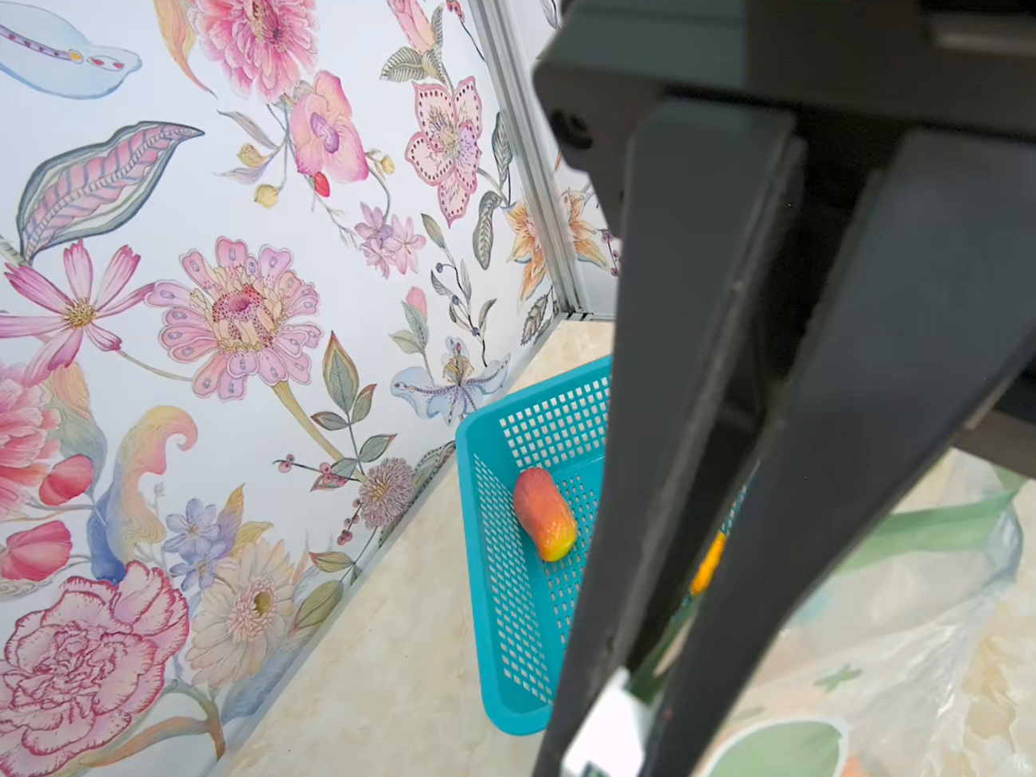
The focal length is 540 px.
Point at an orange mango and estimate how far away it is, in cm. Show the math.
Pixel: (541, 508)
Opposite edges: (520, 474), (568, 553)
Apparent span = √((568 - 520)² + (553 - 474)²) = 92 px
Real span ≈ 10.2 cm
Depth = focal length · real span / apparent span = 540 · 10.2 / 92 = 59.9 cm
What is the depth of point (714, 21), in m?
0.06
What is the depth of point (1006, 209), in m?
0.05
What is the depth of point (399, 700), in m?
0.51
